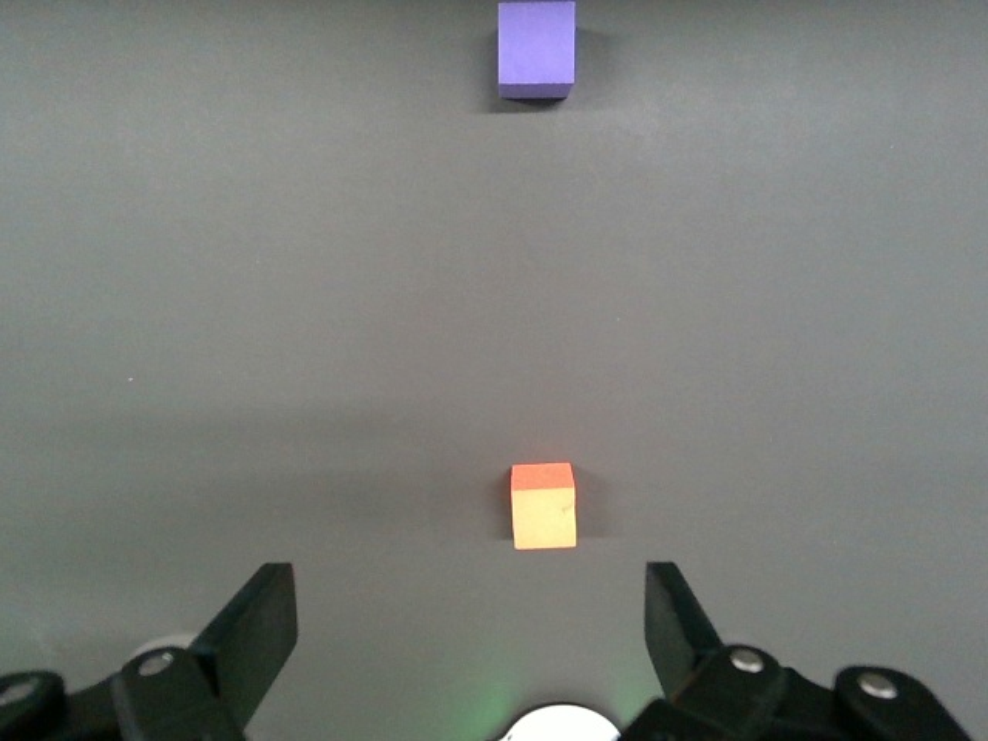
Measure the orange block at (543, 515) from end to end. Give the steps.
Real size ≈ 8.2 cm
Edges: (542, 463), (545, 547)
Apparent size = √((545 - 542)² + (547 - 463)²) = 84 px
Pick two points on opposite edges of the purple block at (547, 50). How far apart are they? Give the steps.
Real size ≈ 6.0 cm
Edges: (499, 50), (575, 50)
Apparent size = 575 - 499 = 76 px
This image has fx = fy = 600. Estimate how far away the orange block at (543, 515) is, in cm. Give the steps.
Depth = focal length × real size / apparent size = 600 × 8.2 / 84 = 58.6 cm
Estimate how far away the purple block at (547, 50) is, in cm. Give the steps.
Depth = focal length × real size / apparent size = 600 × 6.0 / 76 = 47.4 cm
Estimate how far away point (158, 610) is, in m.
0.68
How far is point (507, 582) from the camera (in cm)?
65.5
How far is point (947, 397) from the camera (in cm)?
59.0
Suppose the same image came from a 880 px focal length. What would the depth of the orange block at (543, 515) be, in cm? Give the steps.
Depth = focal length × real size / apparent size = 880 × 8.2 / 84 = 85.9 cm
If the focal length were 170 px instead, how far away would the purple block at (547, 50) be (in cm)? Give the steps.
Depth = focal length × real size / apparent size = 170 × 6.0 / 76 = 13.4 cm
